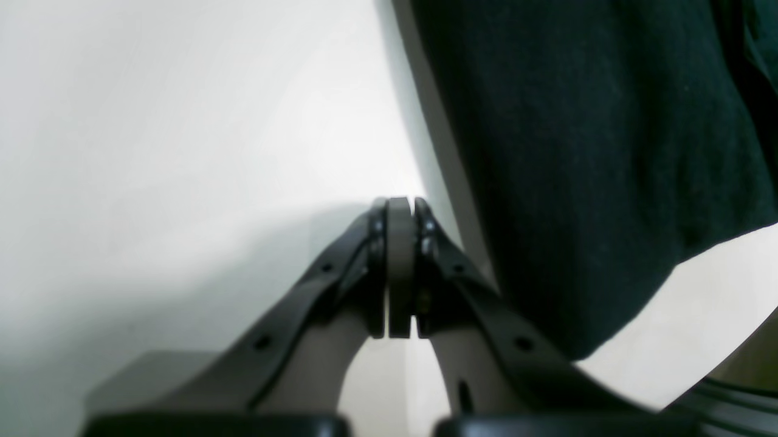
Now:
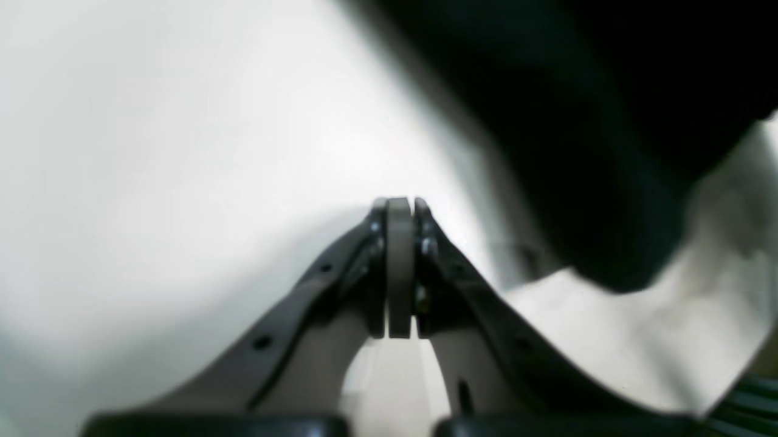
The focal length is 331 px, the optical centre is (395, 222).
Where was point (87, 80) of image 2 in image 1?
out of view
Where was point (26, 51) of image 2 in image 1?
out of view
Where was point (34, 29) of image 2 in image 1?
out of view
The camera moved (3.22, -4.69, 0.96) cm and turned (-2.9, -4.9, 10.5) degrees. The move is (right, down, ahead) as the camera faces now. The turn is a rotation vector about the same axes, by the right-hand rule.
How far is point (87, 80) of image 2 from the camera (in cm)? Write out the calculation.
Match in image 1: out of view, so can't triangulate
Depth ≈ 10.6 cm
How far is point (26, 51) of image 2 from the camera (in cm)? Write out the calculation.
Match in image 1: out of view, so can't triangulate
Depth ≈ 10.2 cm
